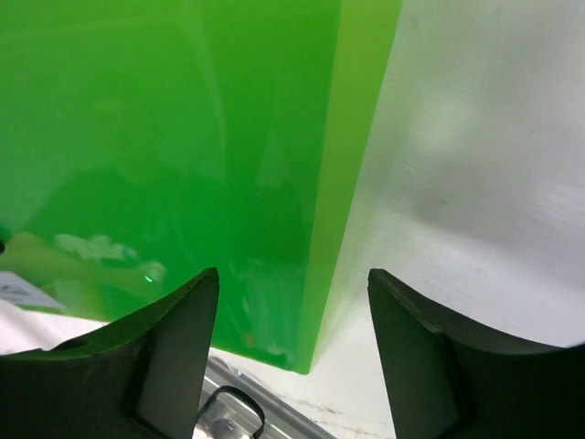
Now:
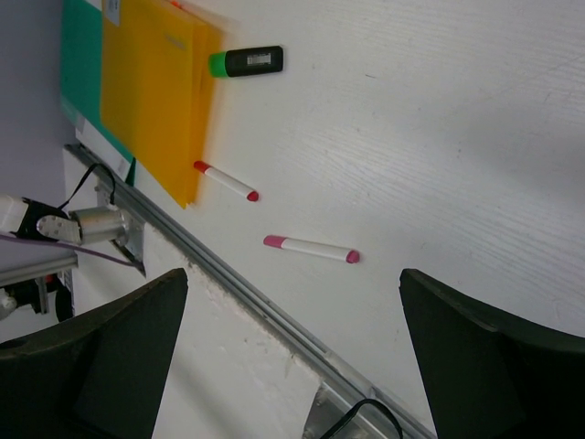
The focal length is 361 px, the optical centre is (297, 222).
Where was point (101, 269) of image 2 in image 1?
out of view
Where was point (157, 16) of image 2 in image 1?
out of view
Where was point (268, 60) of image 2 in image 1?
out of view
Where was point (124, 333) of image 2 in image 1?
on the gripper
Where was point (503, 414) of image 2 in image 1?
on the gripper
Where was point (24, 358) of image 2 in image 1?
on the gripper
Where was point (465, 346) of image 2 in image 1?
on the gripper
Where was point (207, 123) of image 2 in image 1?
out of view
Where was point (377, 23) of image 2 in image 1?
out of view
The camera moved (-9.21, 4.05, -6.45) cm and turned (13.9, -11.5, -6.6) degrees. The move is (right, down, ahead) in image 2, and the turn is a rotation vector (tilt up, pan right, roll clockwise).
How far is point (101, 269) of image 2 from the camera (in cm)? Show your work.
In image 1: out of view, so can't triangulate
Estimated depth ≈ 83.1 cm
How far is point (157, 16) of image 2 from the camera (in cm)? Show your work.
In image 1: out of view, so can't triangulate
Estimated depth ≈ 43.7 cm
